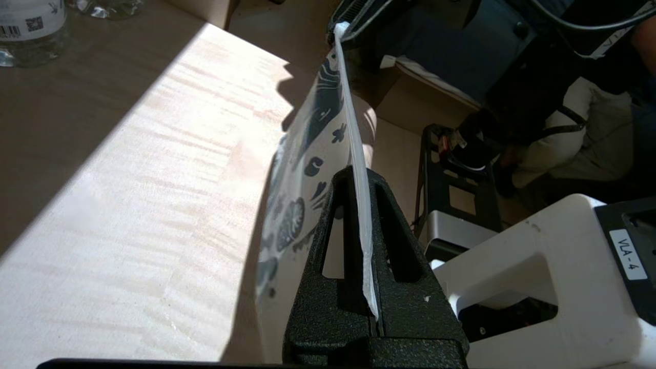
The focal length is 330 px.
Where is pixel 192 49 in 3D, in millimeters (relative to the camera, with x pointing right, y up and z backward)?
(-125, 128, -307)

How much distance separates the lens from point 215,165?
0.25m

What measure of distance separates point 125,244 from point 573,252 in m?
0.33

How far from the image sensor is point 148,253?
20.1 centimetres

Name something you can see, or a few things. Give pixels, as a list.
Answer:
- bag (308, 153)

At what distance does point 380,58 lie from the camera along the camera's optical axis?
134.3cm

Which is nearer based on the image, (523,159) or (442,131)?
(442,131)

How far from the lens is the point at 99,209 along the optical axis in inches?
7.94

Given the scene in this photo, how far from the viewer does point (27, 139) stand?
207mm

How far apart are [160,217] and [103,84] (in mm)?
119

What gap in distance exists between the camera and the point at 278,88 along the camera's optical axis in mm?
325

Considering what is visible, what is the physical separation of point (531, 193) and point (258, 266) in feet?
5.59

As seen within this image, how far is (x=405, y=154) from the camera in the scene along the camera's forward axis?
5.064ft

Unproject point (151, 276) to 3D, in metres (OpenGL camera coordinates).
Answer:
(-0.103, -0.051, -0.194)

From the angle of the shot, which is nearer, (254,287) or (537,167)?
(254,287)

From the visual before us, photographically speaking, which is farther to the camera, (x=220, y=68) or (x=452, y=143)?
(x=452, y=143)

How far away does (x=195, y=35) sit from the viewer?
0.32 meters
